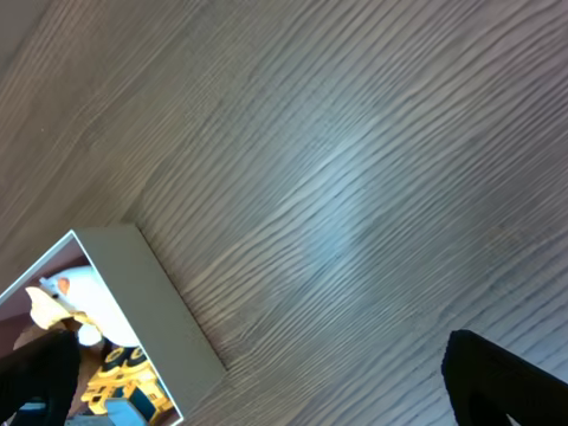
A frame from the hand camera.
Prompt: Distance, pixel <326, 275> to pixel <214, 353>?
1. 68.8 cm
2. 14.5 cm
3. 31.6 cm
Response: 2

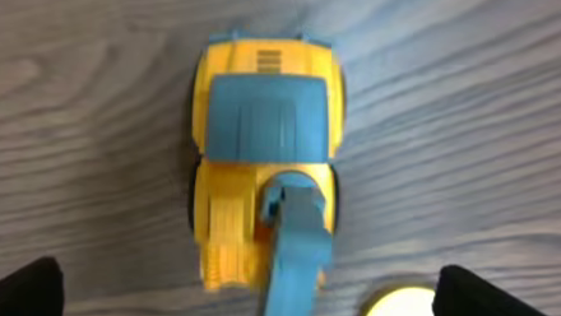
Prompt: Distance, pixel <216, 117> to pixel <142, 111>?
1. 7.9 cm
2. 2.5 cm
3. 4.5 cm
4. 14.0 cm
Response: 1

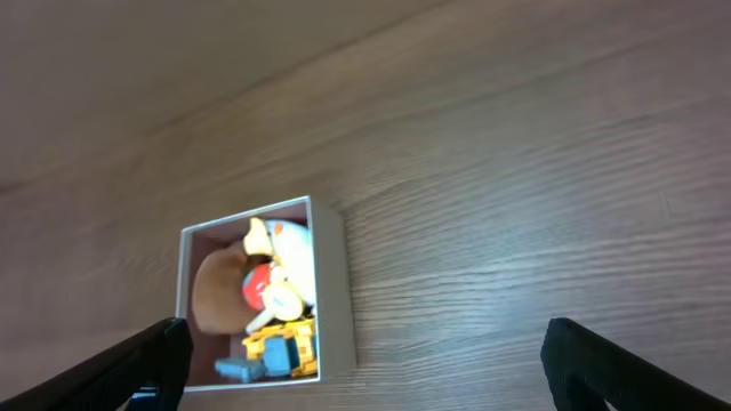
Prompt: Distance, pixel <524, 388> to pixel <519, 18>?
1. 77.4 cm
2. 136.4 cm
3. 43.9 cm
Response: 3

